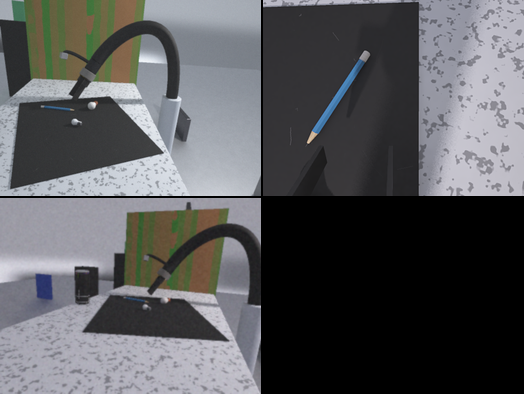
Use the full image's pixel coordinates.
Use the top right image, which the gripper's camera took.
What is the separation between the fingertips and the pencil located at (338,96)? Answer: Something like 7.1 centimetres.
